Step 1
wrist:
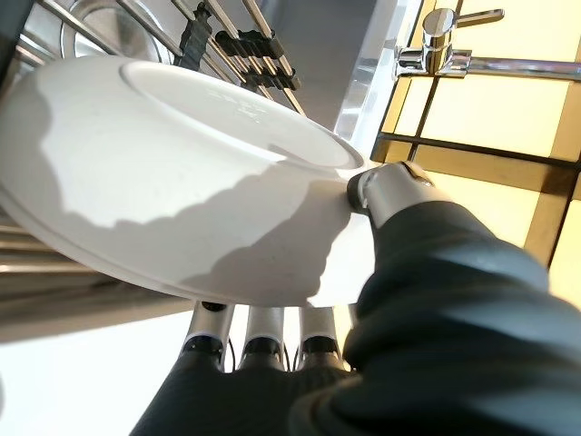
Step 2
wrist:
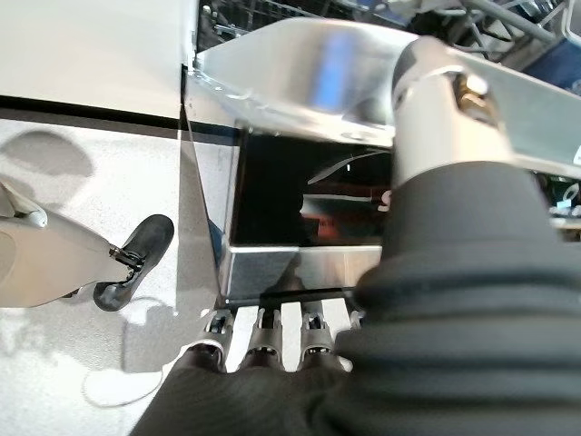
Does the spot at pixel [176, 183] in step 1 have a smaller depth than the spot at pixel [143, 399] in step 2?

Yes.

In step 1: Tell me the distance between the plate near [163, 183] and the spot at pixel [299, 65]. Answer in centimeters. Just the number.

46.5

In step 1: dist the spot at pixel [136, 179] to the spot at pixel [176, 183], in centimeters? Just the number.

1.2

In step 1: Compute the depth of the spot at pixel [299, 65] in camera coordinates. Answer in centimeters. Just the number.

47.3

